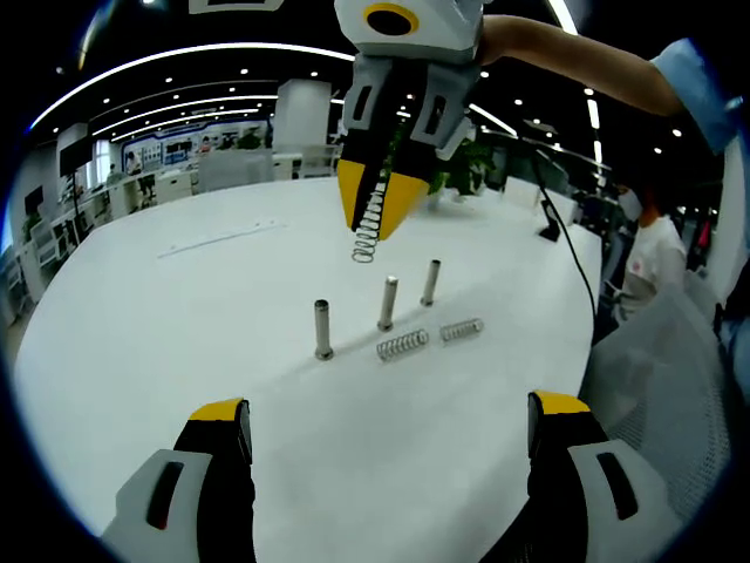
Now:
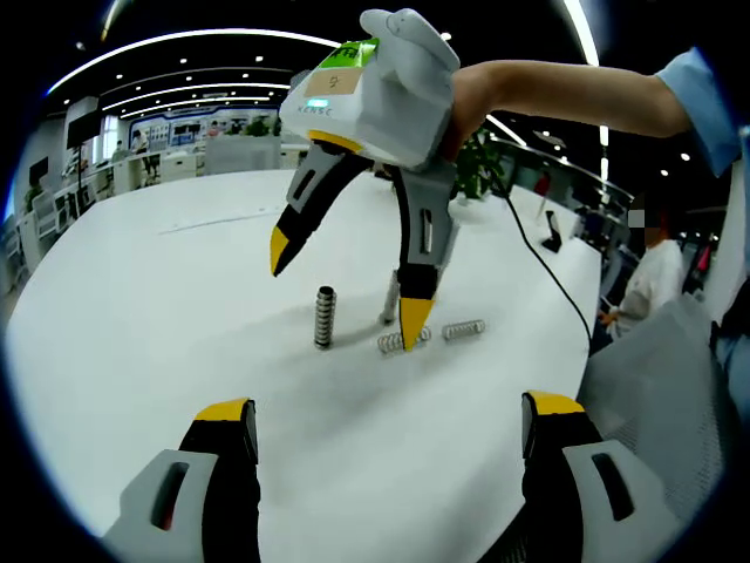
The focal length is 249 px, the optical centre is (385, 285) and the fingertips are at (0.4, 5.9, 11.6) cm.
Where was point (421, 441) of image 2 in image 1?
[424, 443]
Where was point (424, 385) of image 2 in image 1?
[426, 388]
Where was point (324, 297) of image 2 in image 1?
[320, 309]
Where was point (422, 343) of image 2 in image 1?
[420, 347]
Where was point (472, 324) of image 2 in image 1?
[470, 323]
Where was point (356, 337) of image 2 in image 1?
[356, 345]
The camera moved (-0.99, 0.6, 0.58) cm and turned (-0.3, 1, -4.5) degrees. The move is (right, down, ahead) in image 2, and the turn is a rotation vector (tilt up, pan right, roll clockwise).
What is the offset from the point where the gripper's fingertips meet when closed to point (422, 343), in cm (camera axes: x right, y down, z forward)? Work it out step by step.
Same point in image 1: (420, 347)
Lens distortion: small
With the camera's turn undone = (420, 347) rotated by (0.3, -1, 4.5) degrees = (411, 348)
Parallax in x = 411 − 422 = -11 px
Pixels from centre = 411 − 385 = 26 px
Depth = (focal length × move right − pixels from centre × move ahead) ÷ parallax = (249 × (-0.99) − 26 × 0.58) ÷ (-11) = (-246.51 − 15.08) ÷ (-11) = -261.59 ÷ (-11) = 23.8 cm
Right of the camera ≈ 3.6 cm
Down from the camera ≈ 5.7 cm
From the fingertips = (right, down, depth) − fingertips = (3.6, 5.7, 23.8) − (0.4, 5.9, 11.6) = (3.2, -0.2, 12.2) cm
If I closed now, would that point be between the fingertips? no
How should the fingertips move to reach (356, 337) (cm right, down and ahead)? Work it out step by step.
Same point in image 1: (356, 345)
Lens distortion: small
With the camera's turn undone = (356, 345) rotated by (0.3, -1, 4.5) degrees = (347, 341)
Parallax in x = 347 − 356 = -9 px, too small to triangulate
Depth by eye ≈ 23.4 cm
Right of the camera = (x − centre x) × depth ÷ focal length = (356 − 385) × 23.4 ÷ 249 = -2.7 cm
Down from the camera = (y − centre y) × depth ÷ focal length = (337 − 285) × 23.4 ÷ 249 = 4.9 cm
From the fingertips = (right, down, depth) − fingertips = (-2.7, 4.9, 23.4) − (0.4, 5.9, 11.6) = (-3.1, -1.0, 11.8) cm
If I closed now, would that point be between the fingertips? no
